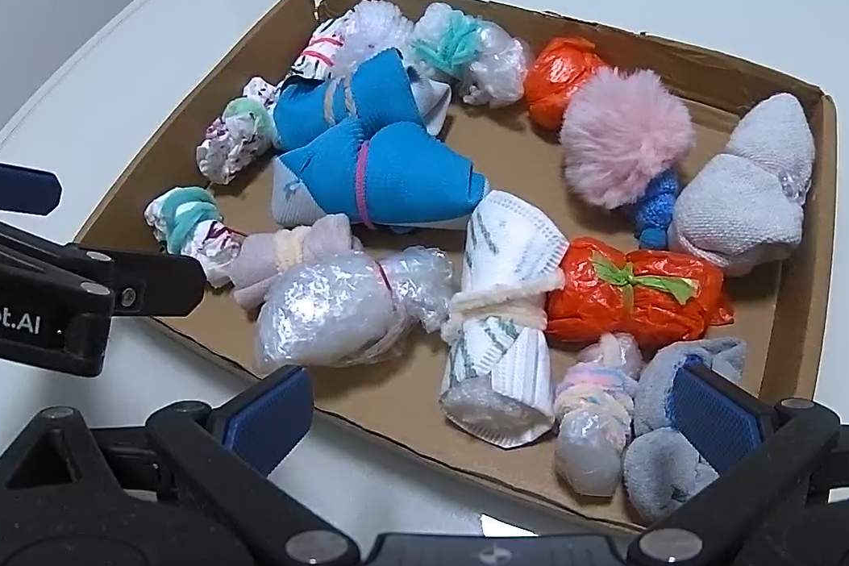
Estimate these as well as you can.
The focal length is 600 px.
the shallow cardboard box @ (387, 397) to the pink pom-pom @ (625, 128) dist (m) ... 0.138
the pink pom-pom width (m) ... 0.056
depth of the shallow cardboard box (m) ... 0.215
